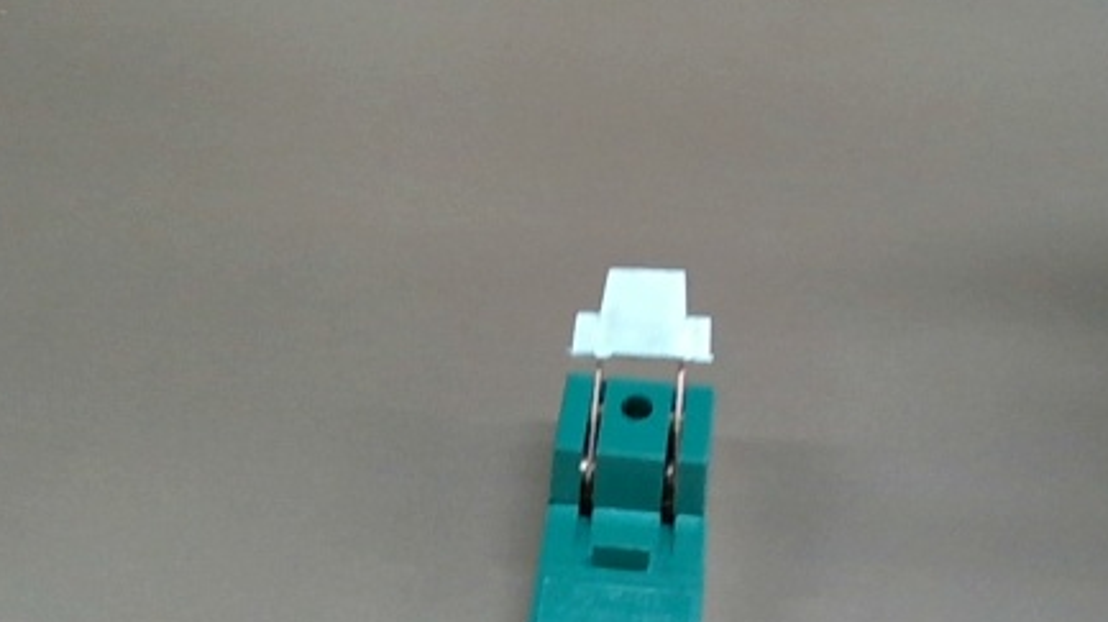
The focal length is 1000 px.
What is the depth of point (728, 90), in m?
0.435
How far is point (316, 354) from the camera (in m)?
0.340
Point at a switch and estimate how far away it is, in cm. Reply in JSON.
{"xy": [620, 584], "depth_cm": 25.1}
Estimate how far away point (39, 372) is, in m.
0.335
